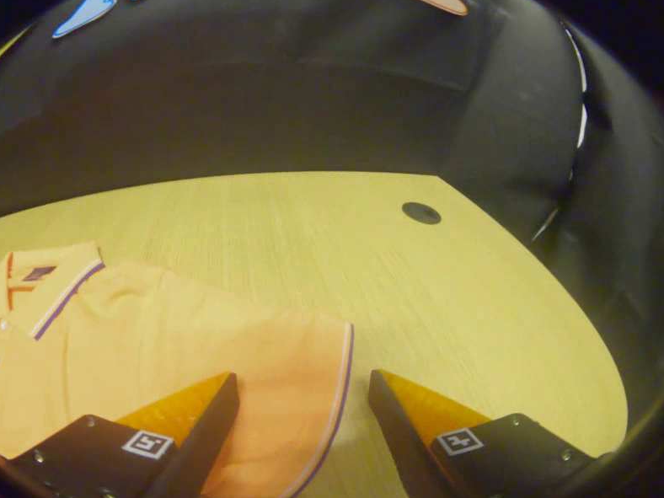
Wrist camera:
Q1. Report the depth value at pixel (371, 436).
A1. 11.0 cm

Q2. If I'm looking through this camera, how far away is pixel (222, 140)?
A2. 31.0 cm

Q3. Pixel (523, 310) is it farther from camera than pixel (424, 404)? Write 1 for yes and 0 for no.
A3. 1

